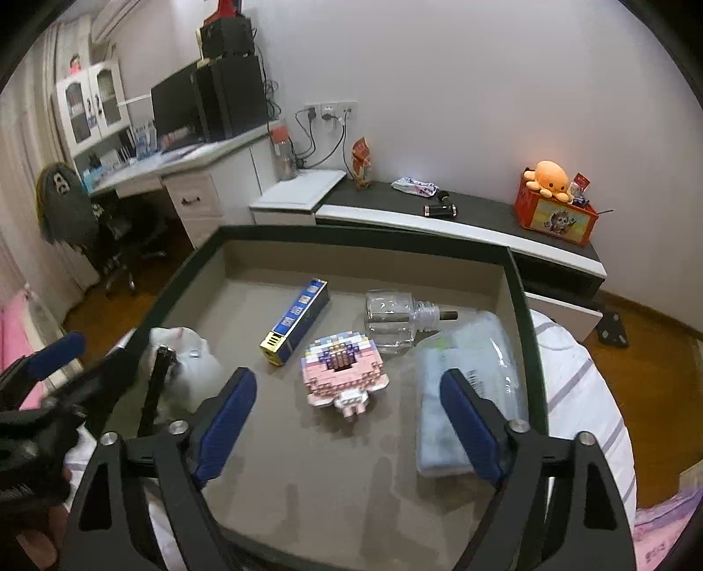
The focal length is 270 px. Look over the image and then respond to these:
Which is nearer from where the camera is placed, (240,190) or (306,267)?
(306,267)

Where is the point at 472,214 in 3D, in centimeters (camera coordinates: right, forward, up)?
(48.6, 92.7, 33.3)

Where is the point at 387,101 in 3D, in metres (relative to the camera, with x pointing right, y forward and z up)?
(0.169, 0.890, 0.824)

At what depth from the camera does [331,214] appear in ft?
3.216

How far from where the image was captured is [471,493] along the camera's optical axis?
0.402ft

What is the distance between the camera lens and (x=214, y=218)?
95.1 cm

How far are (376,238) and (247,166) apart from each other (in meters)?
0.993

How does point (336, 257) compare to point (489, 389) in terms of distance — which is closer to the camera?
point (489, 389)

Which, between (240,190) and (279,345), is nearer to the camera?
(279,345)

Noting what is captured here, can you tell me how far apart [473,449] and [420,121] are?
46.36 inches

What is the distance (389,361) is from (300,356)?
0.068m

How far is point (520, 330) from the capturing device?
6.18 inches

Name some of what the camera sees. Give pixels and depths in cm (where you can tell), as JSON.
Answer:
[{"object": "glass bottle", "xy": [396, 321]}, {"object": "pale plastic packet", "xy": [492, 366], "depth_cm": 15.0}, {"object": "orange plush", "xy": [552, 174], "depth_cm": 67.9}, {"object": "low dark-topped cabinet", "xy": [483, 215], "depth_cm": 92.0}, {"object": "pink brick model", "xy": [343, 374], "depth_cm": 16.3}]

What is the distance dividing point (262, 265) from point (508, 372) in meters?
0.241

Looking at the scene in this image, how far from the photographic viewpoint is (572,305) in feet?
2.518

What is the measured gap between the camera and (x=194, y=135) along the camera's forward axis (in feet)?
3.586

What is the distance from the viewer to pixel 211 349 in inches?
8.42

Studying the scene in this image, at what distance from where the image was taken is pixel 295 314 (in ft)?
0.678
